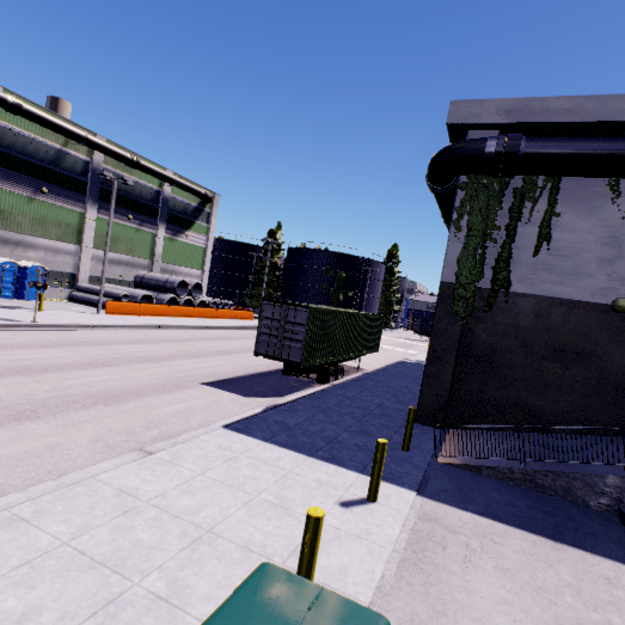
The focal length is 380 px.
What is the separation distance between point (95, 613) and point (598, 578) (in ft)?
23.4

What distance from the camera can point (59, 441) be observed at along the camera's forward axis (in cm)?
844

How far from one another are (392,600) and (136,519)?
380 cm

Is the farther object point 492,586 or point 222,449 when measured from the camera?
point 222,449

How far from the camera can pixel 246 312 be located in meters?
44.9

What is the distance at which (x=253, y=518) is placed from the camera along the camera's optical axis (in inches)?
239

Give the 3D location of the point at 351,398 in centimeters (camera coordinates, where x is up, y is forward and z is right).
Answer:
(-345, 1498, 160)

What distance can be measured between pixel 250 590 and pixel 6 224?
1464 inches

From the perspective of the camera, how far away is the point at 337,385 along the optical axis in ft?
55.8

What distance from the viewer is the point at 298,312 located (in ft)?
49.2

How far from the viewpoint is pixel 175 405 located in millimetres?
11852

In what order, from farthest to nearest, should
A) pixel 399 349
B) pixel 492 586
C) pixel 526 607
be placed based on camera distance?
1. pixel 399 349
2. pixel 492 586
3. pixel 526 607

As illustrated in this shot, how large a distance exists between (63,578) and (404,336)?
6751 centimetres

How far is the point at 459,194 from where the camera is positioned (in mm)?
12566

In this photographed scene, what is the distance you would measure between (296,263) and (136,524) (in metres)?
62.5

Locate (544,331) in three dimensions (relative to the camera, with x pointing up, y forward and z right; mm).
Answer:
(-629, 11732, 7426)

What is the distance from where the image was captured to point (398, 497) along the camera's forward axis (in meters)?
7.38

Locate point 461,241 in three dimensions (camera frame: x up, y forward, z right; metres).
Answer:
(2.31, 12.47, 4.97)

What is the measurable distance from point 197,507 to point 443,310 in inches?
376

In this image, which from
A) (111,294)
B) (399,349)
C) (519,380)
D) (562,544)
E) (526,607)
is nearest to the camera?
(526,607)

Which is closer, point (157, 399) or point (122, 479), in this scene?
point (122, 479)

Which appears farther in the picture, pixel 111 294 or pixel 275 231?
pixel 275 231

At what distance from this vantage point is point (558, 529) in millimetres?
7010
